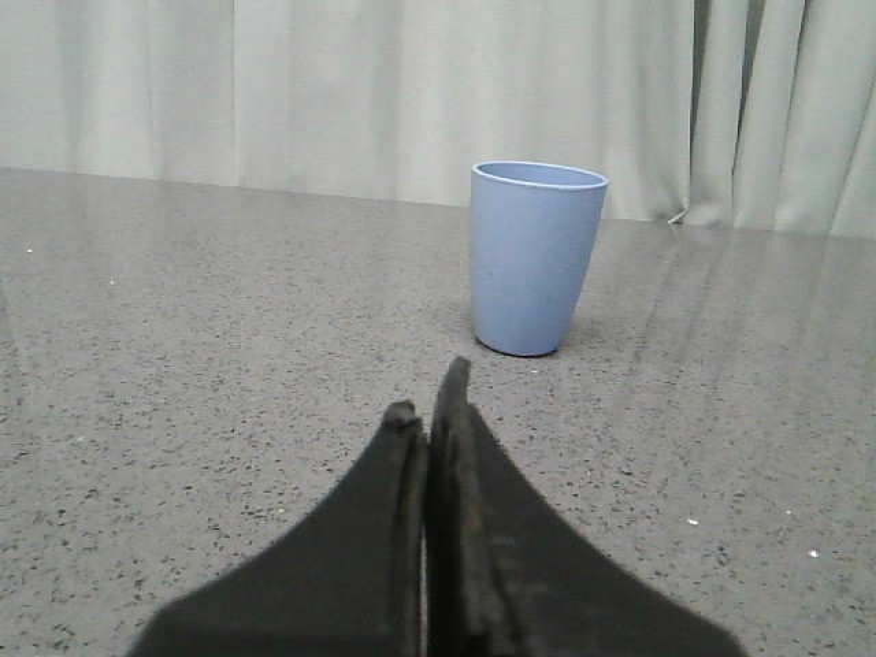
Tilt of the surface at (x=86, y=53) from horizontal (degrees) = 88
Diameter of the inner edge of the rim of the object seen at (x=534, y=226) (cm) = 8
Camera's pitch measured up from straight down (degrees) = 68
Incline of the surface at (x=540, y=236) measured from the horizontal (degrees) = 83
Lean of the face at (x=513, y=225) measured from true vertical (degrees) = 6
